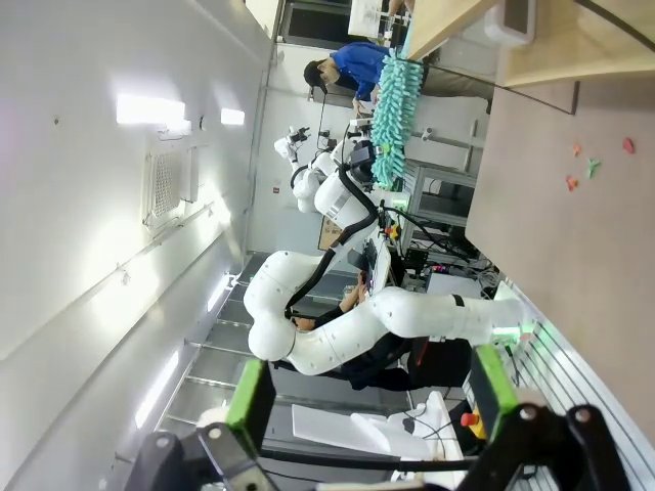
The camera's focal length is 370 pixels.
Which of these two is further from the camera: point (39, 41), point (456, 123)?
Farther: point (456, 123)

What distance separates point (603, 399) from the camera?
I'd say 0.47 metres.

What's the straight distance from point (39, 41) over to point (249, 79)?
~3.62 metres

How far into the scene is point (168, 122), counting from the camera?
Estimated at 2.66 metres.

